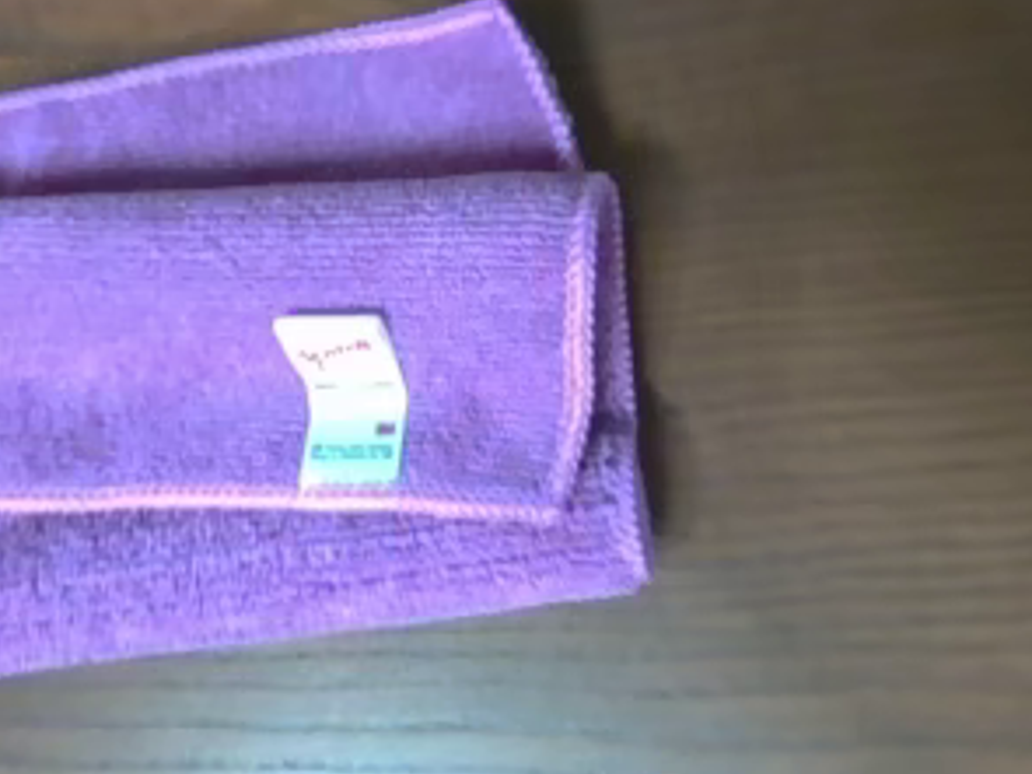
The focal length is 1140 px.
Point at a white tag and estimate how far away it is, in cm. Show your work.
Pixel: (334, 341)
Edges: (333, 315), (360, 485)
Apparent size = sqrt((360 - 333)^2 + (485 - 315)^2) = 172 px
Physical size: about 3.3 cm
Depth = focal length * physical size / apparent size = 1140 * 3.3 / 172 = 21.9 cm
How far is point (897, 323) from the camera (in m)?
0.230
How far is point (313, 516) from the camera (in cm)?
22.1
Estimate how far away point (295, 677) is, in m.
0.241
